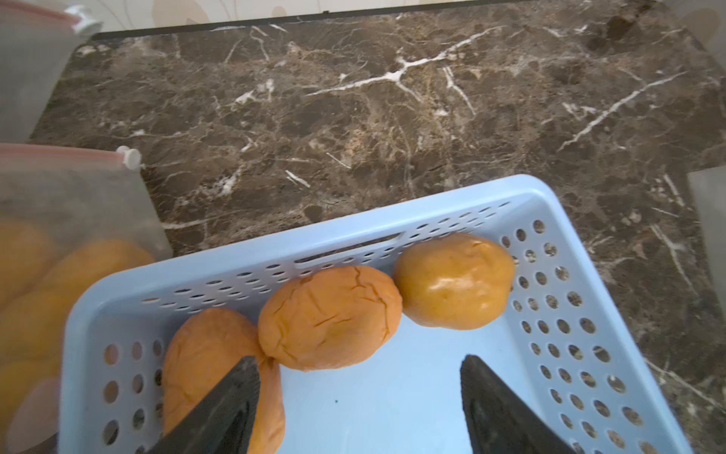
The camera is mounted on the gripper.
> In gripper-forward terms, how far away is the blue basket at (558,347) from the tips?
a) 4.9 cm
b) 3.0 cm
a
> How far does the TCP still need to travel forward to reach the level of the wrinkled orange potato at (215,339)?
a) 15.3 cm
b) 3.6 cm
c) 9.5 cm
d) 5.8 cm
b
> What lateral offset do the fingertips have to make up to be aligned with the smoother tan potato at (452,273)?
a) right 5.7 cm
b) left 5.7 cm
a
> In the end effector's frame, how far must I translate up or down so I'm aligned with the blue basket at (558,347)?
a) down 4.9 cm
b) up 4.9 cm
a
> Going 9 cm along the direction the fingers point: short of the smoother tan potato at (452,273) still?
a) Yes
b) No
b
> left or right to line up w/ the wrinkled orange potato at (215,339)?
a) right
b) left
b
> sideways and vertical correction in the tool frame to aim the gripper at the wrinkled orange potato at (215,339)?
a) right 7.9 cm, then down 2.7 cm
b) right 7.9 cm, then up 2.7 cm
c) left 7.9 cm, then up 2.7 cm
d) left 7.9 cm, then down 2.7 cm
d
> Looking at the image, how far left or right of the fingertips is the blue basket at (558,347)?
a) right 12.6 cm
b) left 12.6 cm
a
